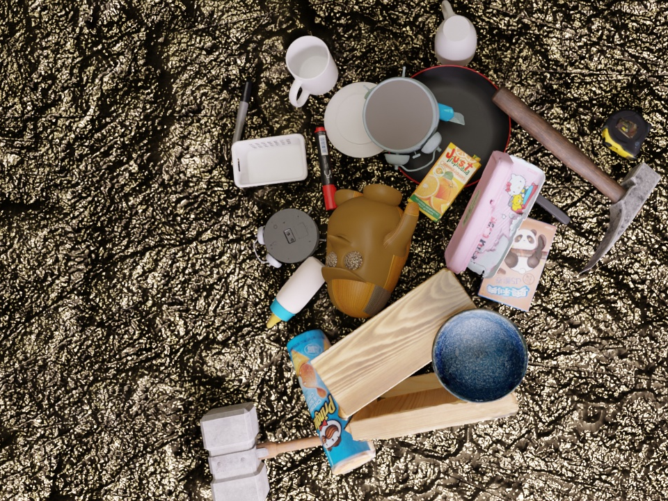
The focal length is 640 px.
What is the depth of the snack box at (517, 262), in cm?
107.3
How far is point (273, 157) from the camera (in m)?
1.10
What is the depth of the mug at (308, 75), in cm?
109.8
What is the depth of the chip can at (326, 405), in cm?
105.3
